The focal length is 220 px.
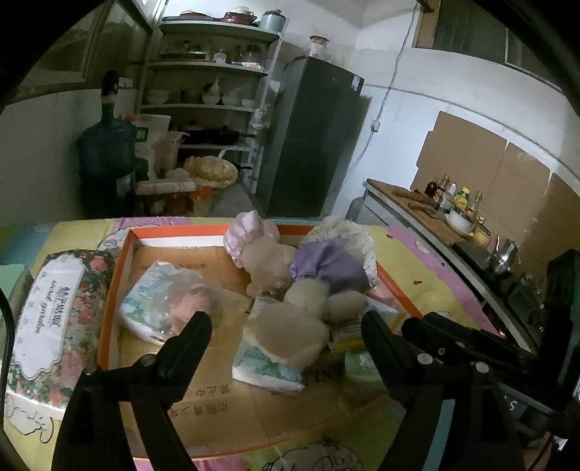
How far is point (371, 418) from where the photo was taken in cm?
13.7

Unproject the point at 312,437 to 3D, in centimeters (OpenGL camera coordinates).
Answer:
(1.8, -13.4, -12.0)

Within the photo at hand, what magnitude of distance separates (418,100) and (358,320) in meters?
1.798

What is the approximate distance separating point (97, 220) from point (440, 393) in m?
0.408

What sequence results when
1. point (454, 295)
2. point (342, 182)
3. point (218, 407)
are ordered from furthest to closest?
point (342, 182)
point (454, 295)
point (218, 407)

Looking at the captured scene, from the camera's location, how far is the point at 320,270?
5.94 inches

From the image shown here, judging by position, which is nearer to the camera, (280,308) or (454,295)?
(280,308)

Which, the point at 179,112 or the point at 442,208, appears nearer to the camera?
the point at 442,208

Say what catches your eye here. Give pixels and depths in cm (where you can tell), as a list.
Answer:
- green-white tissue pack (268,366): 13.4 cm
- dark fridge (319,137): 165.8 cm
- purple dress (309,269): 15.4 cm
- floral tissue box (50,325)
- orange-rimmed cardboard tray (113,289): 14.2 cm
- water jug (106,152)

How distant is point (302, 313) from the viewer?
0.429 ft

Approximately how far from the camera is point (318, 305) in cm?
13.5

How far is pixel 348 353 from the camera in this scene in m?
0.152

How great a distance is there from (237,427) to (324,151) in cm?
197.9

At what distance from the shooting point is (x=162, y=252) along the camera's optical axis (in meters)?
0.227

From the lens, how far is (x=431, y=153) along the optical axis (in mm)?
1157

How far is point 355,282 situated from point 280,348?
7.0cm

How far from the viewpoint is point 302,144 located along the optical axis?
165.7 centimetres

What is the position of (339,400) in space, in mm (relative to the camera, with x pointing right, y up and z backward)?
(42, -119, -149)
